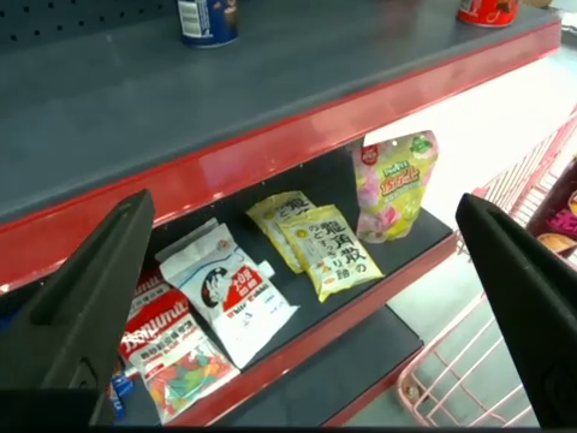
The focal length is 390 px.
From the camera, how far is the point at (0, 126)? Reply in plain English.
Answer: The point at (0, 126) lies at roughly 12.6 in from the camera.
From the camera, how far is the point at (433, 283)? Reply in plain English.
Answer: The point at (433, 283) lies at roughly 49.3 in from the camera.
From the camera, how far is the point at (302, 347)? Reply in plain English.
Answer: The point at (302, 347) lies at roughly 24.7 in from the camera.
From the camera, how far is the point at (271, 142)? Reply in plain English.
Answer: The point at (271, 142) lies at roughly 12.4 in from the camera.
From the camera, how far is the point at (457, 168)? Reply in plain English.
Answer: The point at (457, 168) lies at roughly 72.8 in from the camera.
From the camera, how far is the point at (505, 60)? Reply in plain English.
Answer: The point at (505, 60) lies at roughly 18.0 in from the camera.
